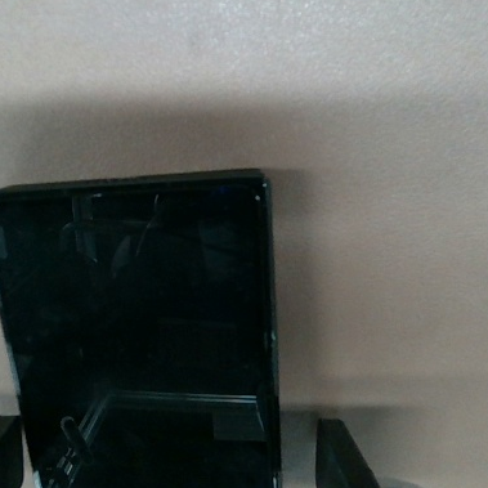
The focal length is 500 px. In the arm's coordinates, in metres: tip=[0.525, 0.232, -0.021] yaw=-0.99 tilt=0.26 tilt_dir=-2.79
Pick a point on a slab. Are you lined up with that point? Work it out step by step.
Slab: at (133, 340)
Going straight down, the gripper lands at: (171, 429)
Offset right in the image ≈ -0.005 m
Offset up in the image ≈ 0.050 m
Image right, in the arm's axes = (cos(yaw), sin(yaw)) = (cos(-0.99), sin(-0.99)) = (0.549, -0.836)
Image up, in the arm's axes = (-sin(yaw), cos(yaw)) = (0.836, 0.549)
Move = offset right × image right + offset up × image up = -0.005 × (0.549, -0.836) + 0.050 × (0.836, 0.549) = (0.039, 0.032) m
Goal = tip + move = (0.525, 0.232) + (0.039, 0.032) = (0.564, 0.264) m
Distance to move = √(0.039² + 0.032²) = 0.050 m
Lined up (within 0.02 m)? 0.050 ≥ 0.02, so no
